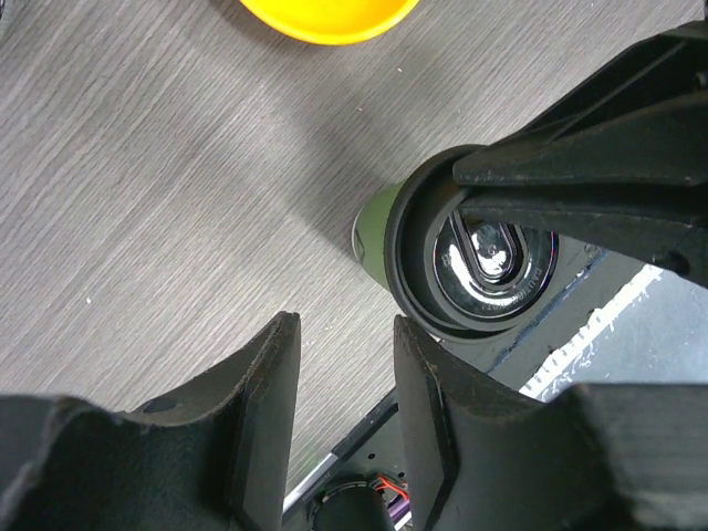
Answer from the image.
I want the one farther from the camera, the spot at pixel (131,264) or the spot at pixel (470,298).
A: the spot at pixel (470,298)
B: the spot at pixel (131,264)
B
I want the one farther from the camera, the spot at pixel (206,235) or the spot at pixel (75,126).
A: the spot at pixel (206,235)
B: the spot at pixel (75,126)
A
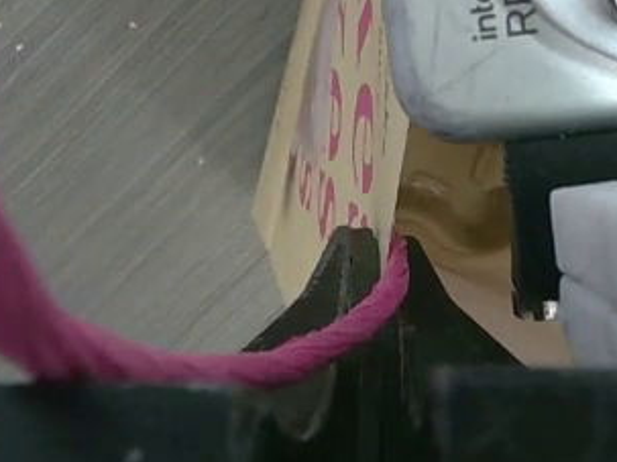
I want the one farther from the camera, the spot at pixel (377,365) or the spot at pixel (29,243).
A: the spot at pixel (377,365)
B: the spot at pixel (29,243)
B
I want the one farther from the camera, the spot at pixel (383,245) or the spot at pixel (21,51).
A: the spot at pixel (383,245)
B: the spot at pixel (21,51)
B
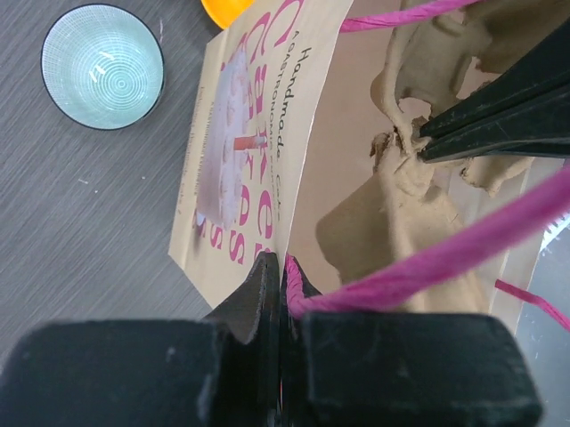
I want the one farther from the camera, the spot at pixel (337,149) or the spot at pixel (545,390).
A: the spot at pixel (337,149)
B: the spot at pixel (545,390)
B
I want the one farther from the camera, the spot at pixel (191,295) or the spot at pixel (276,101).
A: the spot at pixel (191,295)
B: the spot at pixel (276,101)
A
